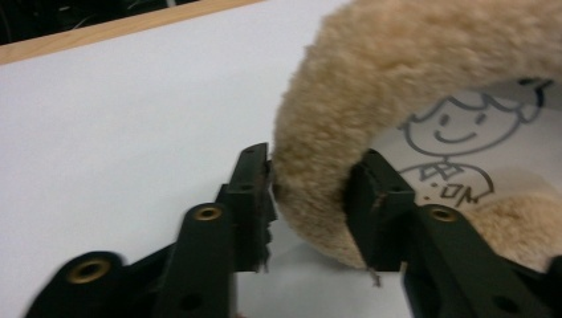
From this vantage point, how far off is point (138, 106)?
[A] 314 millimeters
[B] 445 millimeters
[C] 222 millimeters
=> [C]
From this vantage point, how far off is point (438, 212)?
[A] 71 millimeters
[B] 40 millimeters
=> [A]
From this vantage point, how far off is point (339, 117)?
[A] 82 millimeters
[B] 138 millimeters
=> [A]
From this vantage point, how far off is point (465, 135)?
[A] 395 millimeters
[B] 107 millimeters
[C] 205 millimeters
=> [B]
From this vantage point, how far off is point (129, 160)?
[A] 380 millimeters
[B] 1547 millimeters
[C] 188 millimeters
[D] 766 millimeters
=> [C]
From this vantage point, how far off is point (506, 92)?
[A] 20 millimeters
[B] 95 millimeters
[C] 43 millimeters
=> [B]
